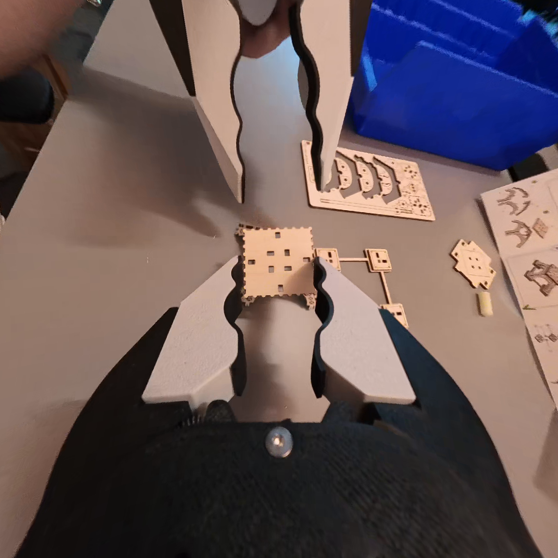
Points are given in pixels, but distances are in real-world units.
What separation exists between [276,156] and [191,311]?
0.221 metres

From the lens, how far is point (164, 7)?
101mm

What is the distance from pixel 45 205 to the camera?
0.174 meters

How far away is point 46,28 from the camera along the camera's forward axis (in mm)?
172

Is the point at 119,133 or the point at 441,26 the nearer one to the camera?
the point at 119,133

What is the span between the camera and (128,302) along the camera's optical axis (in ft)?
0.552

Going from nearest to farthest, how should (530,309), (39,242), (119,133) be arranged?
1. (39,242)
2. (119,133)
3. (530,309)

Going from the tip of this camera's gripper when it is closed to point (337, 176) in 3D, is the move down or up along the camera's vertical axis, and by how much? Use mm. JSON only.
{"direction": "up", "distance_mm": 102}

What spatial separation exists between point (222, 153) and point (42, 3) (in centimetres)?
17.1

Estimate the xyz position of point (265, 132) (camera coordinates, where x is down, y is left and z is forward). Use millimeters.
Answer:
(-164, 15, 261)

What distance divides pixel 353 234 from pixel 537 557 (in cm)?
22.9

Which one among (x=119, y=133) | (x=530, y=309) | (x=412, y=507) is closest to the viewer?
(x=412, y=507)

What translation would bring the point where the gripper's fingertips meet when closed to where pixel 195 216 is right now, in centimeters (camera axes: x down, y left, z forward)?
(-4.0, 7.3, 5.2)

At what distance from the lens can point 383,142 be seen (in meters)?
0.314

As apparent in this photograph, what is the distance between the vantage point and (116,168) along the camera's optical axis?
0.654 ft

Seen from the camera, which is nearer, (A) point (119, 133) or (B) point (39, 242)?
(B) point (39, 242)

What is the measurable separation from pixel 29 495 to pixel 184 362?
0.148 m

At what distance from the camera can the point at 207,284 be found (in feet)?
0.344

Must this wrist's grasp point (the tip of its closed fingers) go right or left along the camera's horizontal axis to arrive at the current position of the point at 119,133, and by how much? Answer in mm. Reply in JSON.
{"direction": "left", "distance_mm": 143}

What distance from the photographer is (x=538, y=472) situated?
0.691 feet

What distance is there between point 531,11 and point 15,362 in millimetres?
4267

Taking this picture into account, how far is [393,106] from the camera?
26.6cm

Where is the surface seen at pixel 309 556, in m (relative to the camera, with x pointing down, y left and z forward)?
(0.043, -0.005, 0.037)

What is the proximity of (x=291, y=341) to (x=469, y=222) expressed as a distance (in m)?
0.292

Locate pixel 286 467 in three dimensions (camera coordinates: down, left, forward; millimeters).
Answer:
(37, -2, 46)

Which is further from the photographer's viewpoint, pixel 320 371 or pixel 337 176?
pixel 337 176

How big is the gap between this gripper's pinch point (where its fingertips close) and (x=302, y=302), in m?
0.066
